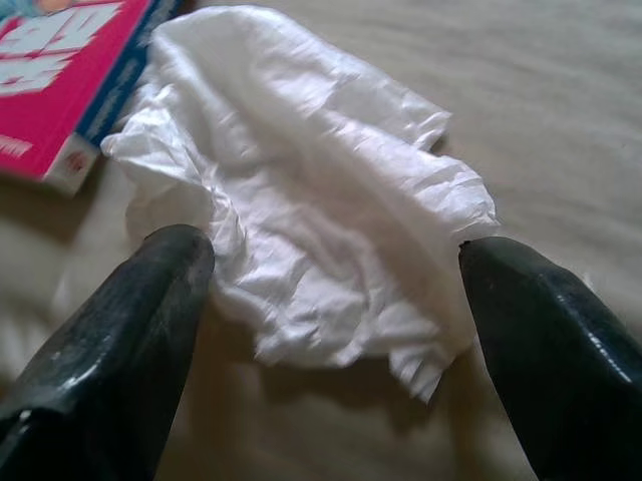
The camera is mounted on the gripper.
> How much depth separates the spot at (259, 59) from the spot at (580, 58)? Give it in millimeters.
27
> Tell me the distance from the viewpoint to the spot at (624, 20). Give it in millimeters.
148
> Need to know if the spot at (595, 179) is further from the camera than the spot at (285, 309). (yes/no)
Yes
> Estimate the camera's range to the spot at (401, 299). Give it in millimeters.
103
